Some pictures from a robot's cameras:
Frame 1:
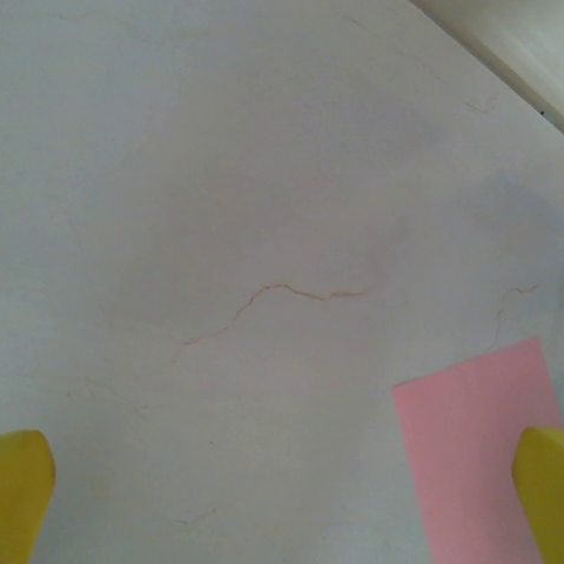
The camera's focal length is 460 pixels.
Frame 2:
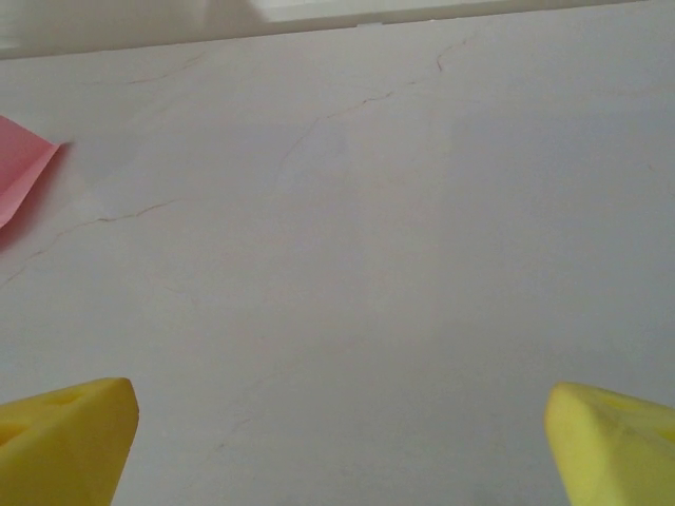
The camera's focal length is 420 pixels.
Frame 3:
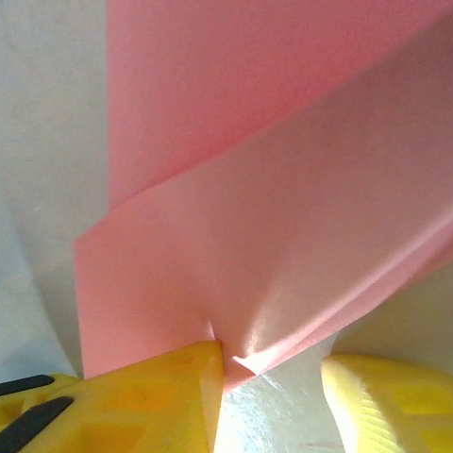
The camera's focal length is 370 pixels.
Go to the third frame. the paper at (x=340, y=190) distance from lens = 0.061 meters
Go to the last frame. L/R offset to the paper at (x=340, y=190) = 0.009 meters right
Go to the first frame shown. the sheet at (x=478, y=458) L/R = Right
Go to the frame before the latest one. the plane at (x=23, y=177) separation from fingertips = 0.305 meters
